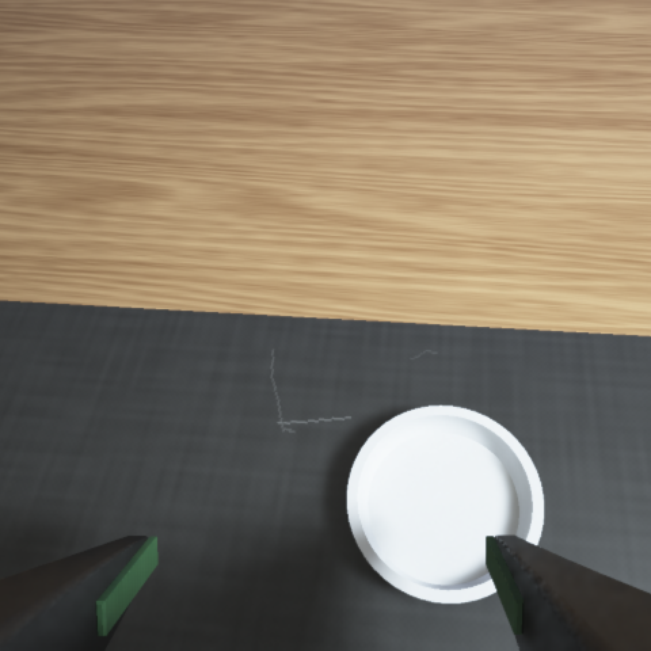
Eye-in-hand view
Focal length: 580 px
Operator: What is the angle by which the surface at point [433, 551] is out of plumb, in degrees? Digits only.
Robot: 90
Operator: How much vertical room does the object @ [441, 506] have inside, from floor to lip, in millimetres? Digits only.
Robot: 9
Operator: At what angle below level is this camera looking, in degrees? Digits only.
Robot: 57
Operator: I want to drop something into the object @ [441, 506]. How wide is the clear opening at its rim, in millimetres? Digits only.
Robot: 50
